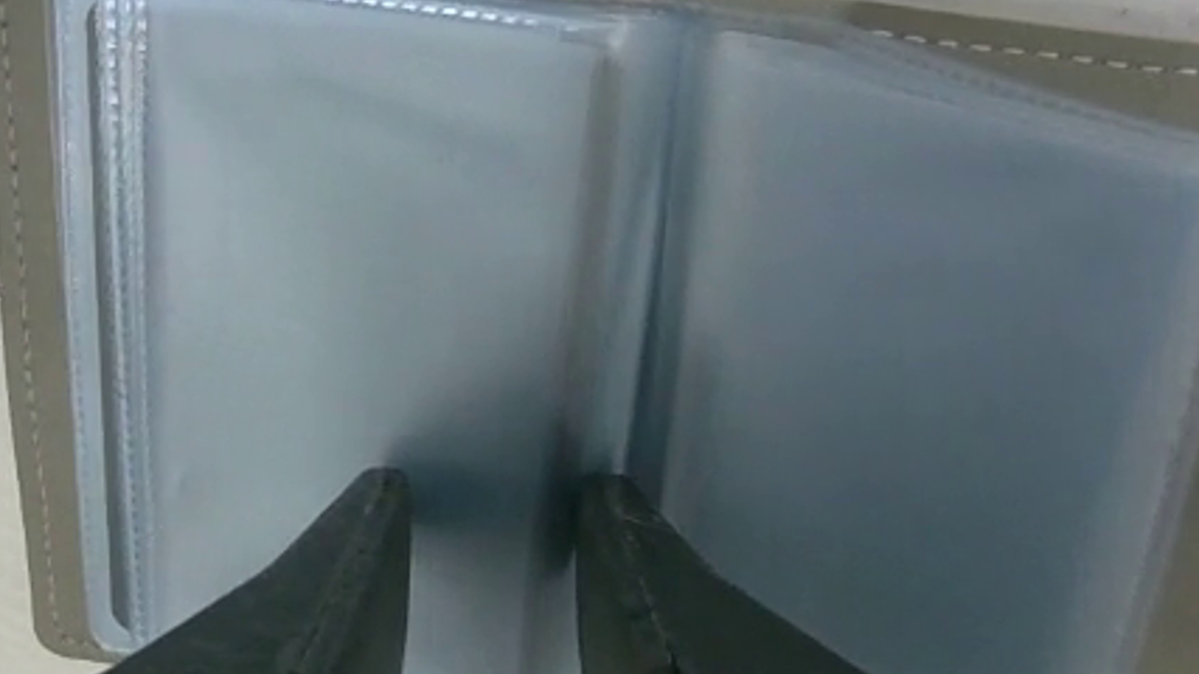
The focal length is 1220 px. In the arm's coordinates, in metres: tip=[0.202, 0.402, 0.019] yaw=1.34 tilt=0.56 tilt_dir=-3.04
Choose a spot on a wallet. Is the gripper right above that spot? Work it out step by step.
Wallet: pixel (1017, 321)
Where the gripper would land: (488, 492)
Gap right in the image ≈ 0.056 m
Gap up in the image ≈ 0.028 m
Image right, in the arm's axes = (cos(yaw), sin(yaw)) = (cos(1.34), sin(1.34)) = (0.229, 0.973)
Image up, in the arm's axes = (-sin(yaw), cos(yaw)) = (-0.973, 0.229)
Move = gap right × image right + gap up × image up = 0.056 × (0.229, 0.973) + 0.028 × (-0.973, 0.229) = (-0.014, 0.061) m
Goal = tip + move = (0.202, 0.402) + (-0.014, 0.061) = (0.188, 0.463) m
Distance to move = √((-0.014)² + 0.061²) = 0.063 m
Lined up (within 0.02 m)? 0.063 ≥ 0.02, so no
